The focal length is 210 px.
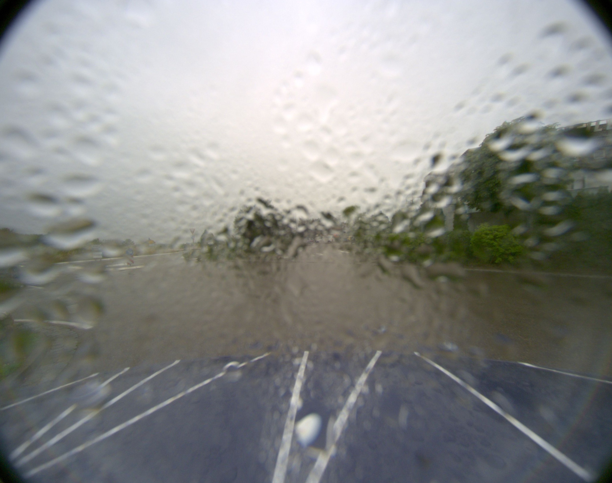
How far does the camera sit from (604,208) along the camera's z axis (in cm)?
713

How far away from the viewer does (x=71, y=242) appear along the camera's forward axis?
39.4 metres

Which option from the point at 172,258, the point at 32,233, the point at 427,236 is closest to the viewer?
the point at 427,236

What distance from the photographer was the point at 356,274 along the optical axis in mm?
9858

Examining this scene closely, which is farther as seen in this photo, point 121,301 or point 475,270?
point 475,270

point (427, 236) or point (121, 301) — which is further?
point (427, 236)

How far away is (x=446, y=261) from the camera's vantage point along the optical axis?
10254 millimetres

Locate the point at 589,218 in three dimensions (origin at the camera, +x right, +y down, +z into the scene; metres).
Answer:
(9.67, -0.87, 7.36)

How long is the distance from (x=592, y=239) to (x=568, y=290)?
6.17 ft

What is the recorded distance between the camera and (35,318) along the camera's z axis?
6255 millimetres

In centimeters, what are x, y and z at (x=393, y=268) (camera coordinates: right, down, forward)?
(439, 127, 1099)

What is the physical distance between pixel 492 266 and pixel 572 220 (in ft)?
9.44

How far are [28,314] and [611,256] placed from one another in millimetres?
18836

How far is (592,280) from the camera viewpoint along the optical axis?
6.71 meters

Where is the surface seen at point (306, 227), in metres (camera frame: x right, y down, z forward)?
(-0.26, -3.93, 50.48)

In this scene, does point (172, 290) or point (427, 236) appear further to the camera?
point (427, 236)

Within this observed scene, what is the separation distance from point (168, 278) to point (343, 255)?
12.7 meters

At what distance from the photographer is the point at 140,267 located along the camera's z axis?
18717 mm

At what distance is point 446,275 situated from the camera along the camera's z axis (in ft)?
33.6

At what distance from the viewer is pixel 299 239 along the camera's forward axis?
48.7 m

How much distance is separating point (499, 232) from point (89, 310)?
51.1ft

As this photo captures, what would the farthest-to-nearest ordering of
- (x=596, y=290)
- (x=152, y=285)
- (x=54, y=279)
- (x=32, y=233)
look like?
(x=32, y=233) > (x=54, y=279) > (x=152, y=285) > (x=596, y=290)

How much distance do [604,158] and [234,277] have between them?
1408 inches
